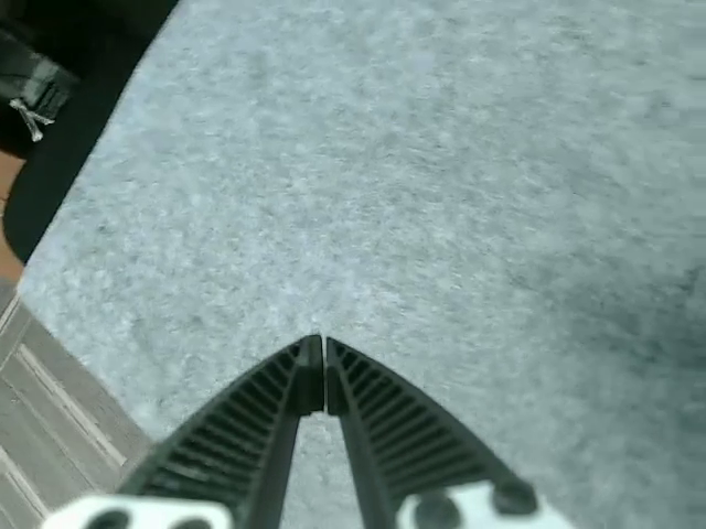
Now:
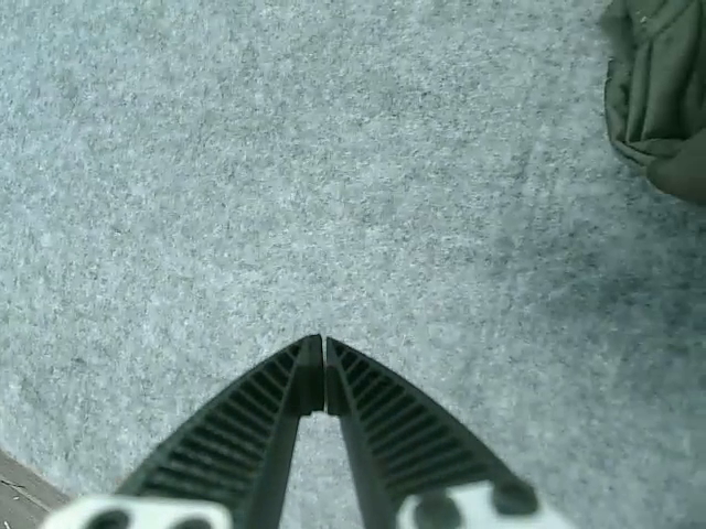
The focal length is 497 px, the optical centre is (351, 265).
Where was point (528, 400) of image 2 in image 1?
[635, 496]
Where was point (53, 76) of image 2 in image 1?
[246, 53]
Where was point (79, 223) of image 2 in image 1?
[231, 193]
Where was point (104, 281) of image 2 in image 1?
[242, 255]
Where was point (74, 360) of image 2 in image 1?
[192, 318]
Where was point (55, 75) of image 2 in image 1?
[248, 53]
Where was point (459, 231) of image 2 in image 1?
[611, 322]
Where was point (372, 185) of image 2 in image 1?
[535, 252]
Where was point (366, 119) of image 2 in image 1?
[547, 190]
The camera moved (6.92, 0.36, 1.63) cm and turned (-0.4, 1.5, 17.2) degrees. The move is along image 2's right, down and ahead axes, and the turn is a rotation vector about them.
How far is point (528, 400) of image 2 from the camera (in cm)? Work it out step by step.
In image 1: (635, 496)
Lens distortion: small
With the camera's turn undone = (635, 496) rotated by (0.4, -1.5, -17.2) degrees = (671, 398)
Shift in x = 671 - 528 = 143 px
Pixels from centre = 671 - 351 = 320 px
Depth = (focal length · move right - pixels from centre · move ahead) / shift = (497 · 6.92 - 320 · 1.63) / 143 = (3439.24 - 521.6) / 143 = 2917.64 / 143 = 20.4 cm
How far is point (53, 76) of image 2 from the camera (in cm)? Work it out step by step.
In image 1: (246, 53)
Lens distortion: small
With the camera's turn undone = (246, 53) rotated by (0.4, -1.5, -17.2) degrees = (173, 90)
Shift in x = 173 - 53 = 120 px
Pixels from centre = 173 - 351 = -178 px
Depth = (focal length · move right - pixels from centre · move ahead) / shift = (497 · 6.92 - (-178) · 1.63) / 120 = (3439.24 - (-290.14)) / 120 = 3729.38 / 120 = 31.1 cm
